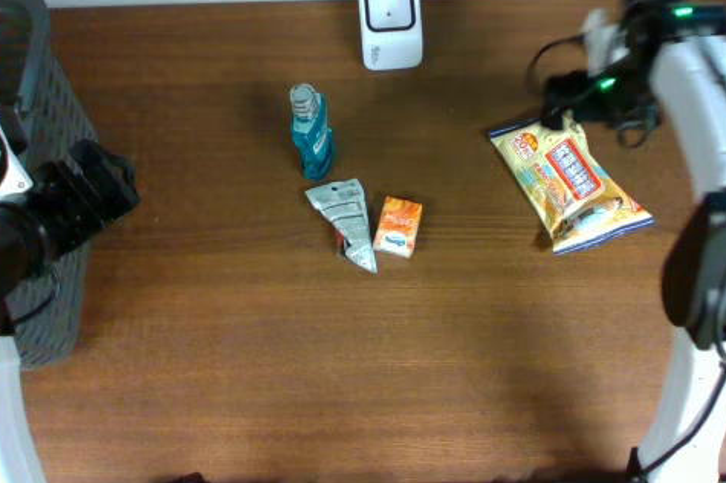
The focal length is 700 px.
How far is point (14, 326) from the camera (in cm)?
43.2
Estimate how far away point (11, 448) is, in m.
0.39
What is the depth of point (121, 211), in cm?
56.9
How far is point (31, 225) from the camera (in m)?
0.51
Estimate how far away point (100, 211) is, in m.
0.55
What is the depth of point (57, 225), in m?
0.54
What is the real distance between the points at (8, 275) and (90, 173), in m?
0.15
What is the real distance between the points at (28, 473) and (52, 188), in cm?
23.0
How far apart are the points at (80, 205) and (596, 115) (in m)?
0.56
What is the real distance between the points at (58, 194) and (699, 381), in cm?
54.7
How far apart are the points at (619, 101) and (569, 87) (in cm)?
6.9
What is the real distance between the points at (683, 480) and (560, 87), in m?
0.44
